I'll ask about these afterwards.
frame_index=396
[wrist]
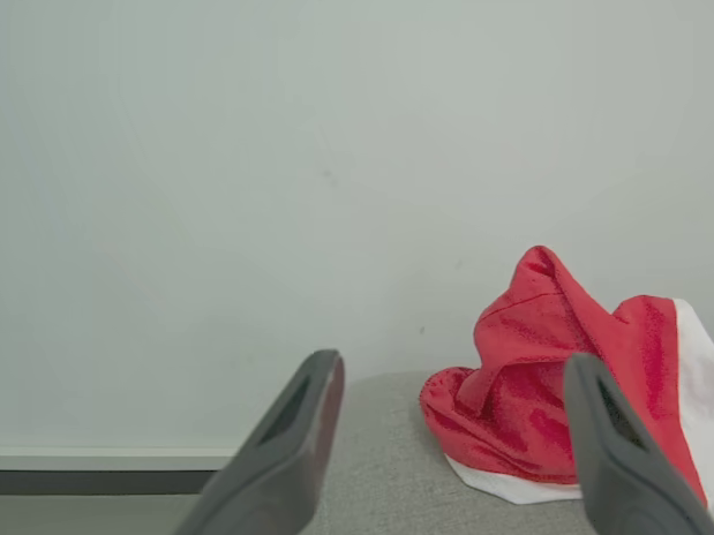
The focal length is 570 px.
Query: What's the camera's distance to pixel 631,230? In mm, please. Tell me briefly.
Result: Maybe 649 mm.
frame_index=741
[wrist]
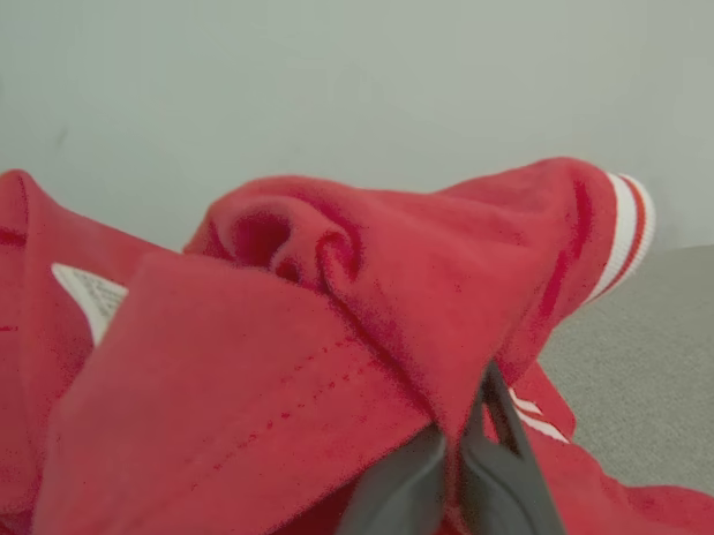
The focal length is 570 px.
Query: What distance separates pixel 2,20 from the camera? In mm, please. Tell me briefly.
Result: The camera is 338 mm from pixel 2,20.
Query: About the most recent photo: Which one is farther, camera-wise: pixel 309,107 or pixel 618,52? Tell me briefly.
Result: Pixel 618,52, I'd say.
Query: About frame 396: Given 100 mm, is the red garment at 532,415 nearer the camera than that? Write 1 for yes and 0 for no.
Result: 0
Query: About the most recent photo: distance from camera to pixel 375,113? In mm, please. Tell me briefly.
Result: It's roughly 453 mm from the lens.
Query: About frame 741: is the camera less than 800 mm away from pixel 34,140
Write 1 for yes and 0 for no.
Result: 1
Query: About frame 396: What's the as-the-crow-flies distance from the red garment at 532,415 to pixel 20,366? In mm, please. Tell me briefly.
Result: Best guess: 601 mm.
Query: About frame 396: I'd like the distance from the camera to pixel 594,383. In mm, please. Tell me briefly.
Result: 87 mm.
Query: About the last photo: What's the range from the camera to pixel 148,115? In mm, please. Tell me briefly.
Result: Looks like 389 mm.
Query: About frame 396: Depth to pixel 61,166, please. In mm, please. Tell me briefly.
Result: The camera is 592 mm from pixel 61,166.
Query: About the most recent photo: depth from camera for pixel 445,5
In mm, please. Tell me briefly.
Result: Somewhere near 430 mm.
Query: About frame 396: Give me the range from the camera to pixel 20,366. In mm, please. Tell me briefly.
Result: It's roughly 669 mm from the lens.
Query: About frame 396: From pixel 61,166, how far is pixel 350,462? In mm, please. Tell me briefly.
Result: Close to 426 mm.
